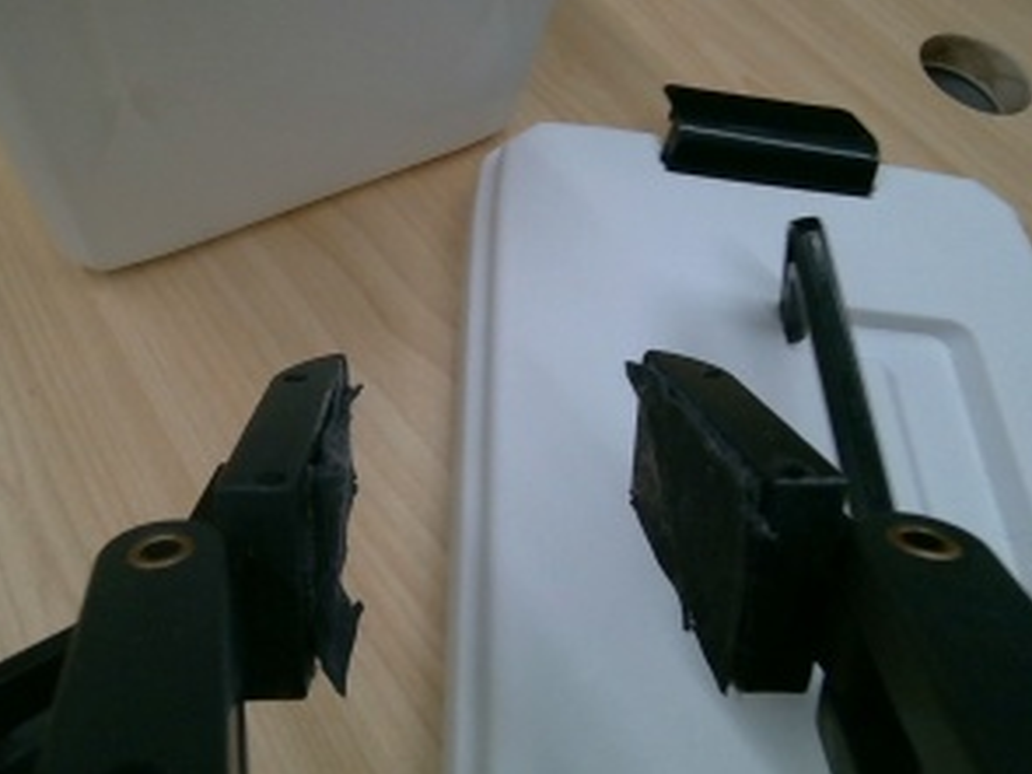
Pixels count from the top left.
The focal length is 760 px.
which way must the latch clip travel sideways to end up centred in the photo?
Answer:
left
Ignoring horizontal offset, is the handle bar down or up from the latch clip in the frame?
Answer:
down
